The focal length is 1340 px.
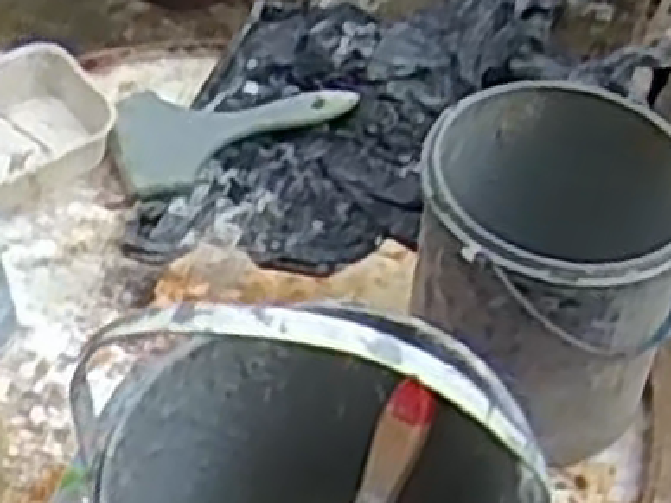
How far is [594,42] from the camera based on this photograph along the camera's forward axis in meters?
2.542

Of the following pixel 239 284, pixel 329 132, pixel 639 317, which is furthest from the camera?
pixel 329 132

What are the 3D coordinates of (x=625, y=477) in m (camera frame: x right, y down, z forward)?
(0.172, 0.134, 0.800)

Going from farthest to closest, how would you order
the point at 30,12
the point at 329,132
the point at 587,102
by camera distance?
1. the point at 30,12
2. the point at 329,132
3. the point at 587,102

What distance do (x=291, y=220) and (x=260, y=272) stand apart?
0.190ft

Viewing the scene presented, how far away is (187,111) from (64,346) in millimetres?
218

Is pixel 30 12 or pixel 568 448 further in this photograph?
pixel 30 12

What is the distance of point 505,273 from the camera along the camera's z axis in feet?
2.229

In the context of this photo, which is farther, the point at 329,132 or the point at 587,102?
the point at 329,132

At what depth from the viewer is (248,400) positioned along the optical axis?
25.84 inches

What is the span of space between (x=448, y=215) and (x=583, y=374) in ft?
0.393

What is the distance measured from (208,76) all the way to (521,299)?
413mm

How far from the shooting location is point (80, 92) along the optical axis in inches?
39.05

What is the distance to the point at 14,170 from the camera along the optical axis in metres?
0.947

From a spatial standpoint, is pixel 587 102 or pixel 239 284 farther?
pixel 239 284

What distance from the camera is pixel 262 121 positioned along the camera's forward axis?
98.2cm

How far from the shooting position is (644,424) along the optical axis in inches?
32.12

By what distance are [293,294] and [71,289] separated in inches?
5.60

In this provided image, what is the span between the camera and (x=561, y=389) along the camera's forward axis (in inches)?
29.44

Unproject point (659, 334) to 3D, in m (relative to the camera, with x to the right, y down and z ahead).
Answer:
(0.178, 0.045, 0.734)

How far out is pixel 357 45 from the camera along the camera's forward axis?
1017 mm

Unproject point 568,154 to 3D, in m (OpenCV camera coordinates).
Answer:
(0.138, -0.057, 0.791)

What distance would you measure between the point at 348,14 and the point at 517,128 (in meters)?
0.279
